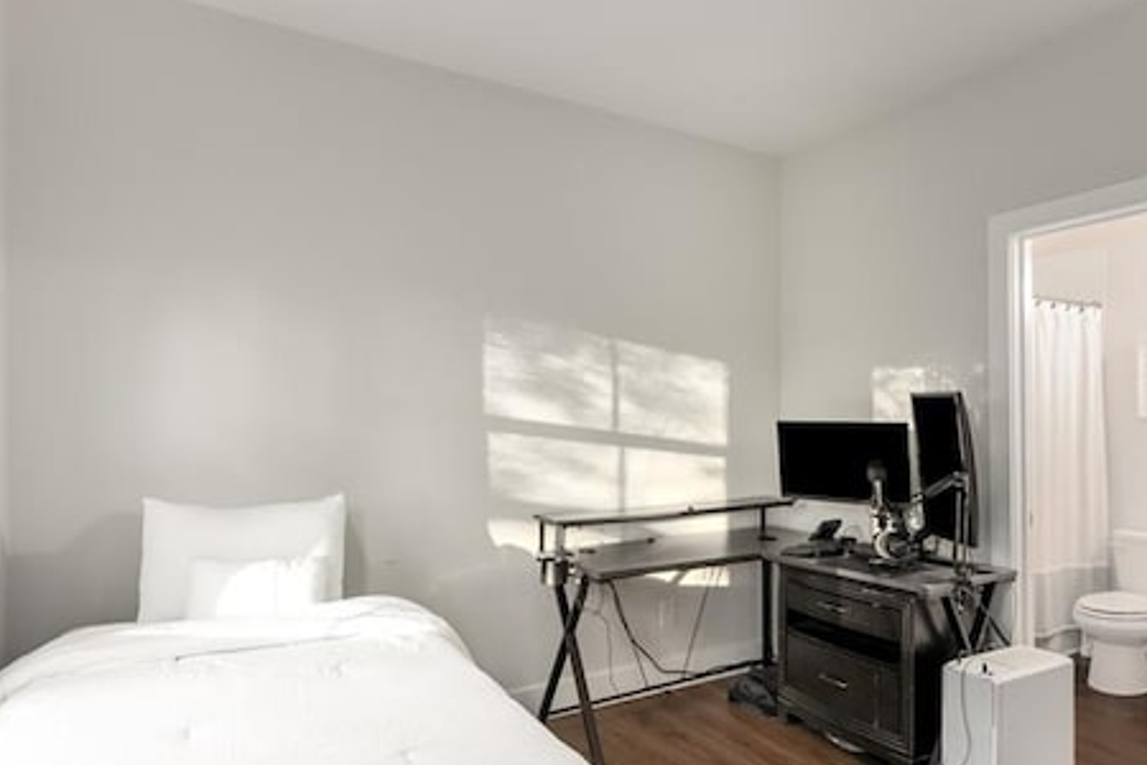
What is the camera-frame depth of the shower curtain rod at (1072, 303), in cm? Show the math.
Edge pixels: (1033, 300), (1102, 307)
Real size across the view ≈ 38.5 cm
Size in the image = √((1102 - 1033)² + (307 - 300)²) = 69 px
Focal length ≈ 780 px
Depth = focal length · real size / size in the image = 780 · 38.5 / 69 = 435.2 cm
